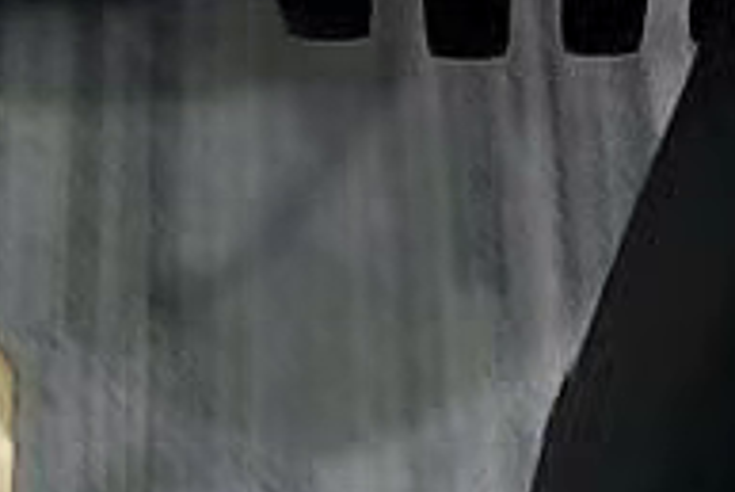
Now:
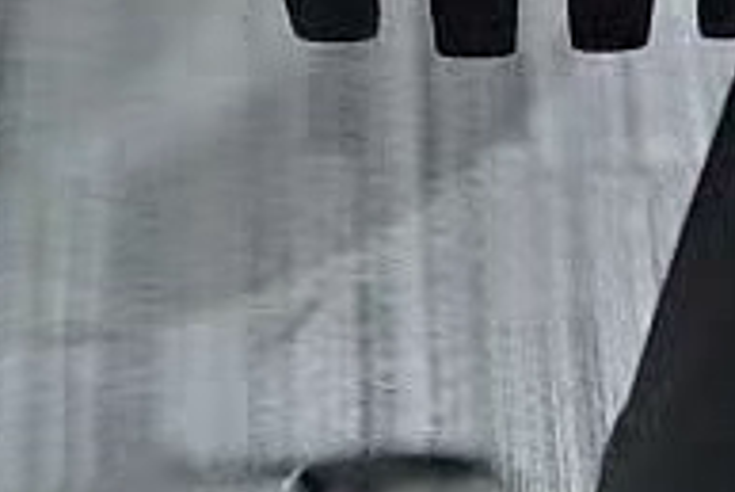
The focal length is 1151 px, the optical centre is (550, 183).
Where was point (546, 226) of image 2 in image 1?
hidden
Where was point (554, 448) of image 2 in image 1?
out of view
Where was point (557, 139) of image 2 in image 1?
hidden
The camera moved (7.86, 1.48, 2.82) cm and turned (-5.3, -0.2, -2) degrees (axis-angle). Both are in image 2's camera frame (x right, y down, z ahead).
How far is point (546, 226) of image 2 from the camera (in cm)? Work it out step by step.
Same point in image 1: hidden, so can't triangulate
Estimated depth ≈ 65.2 cm
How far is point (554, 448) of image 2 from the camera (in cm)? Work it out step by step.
Same point in image 1: out of view, so can't triangulate
Estimated depth ≈ 61.9 cm
